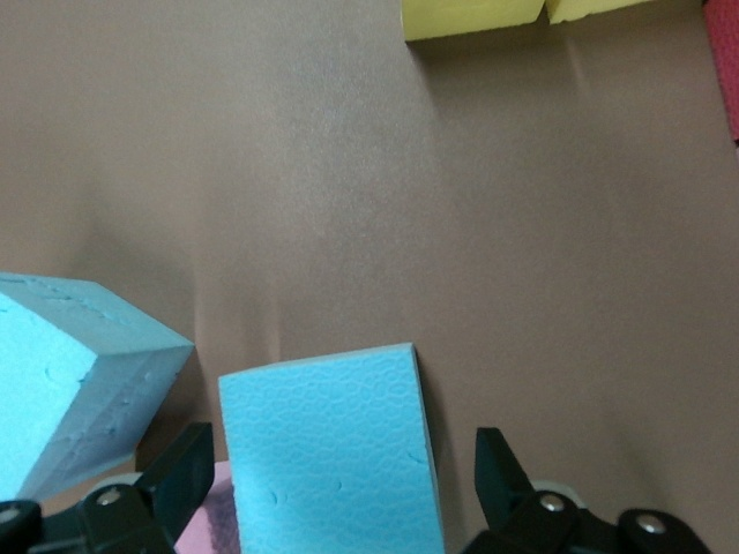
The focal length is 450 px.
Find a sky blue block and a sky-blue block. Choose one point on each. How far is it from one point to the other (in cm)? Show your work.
Sky blue block: at (327, 433), depth ≈ 13.0 cm
Sky-blue block: at (90, 366), depth ≈ 13.9 cm
Offset in the image plane ≈ 7.7 cm
Depth offset = 13.9 − 13.0 = 0.9 cm
Total distance = √(offset in the image plane² + depth offset²) = √(7.7² + 0.9²) = 7.8 cm
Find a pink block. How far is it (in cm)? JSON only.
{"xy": [211, 531], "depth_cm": 17.7}
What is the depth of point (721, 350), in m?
0.175
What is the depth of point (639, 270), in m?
0.182
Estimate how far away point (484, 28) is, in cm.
19.7
